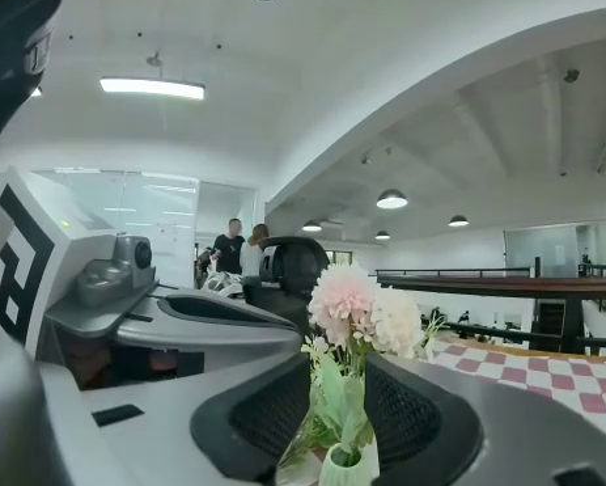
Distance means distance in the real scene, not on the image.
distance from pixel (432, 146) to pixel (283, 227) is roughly 14 feet
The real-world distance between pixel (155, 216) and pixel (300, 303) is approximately 11 feet.
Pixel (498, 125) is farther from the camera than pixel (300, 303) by 5 feet.
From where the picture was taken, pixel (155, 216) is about 9 feet away.
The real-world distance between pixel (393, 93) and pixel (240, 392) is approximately 6 feet.
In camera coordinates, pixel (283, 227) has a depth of 19 feet.
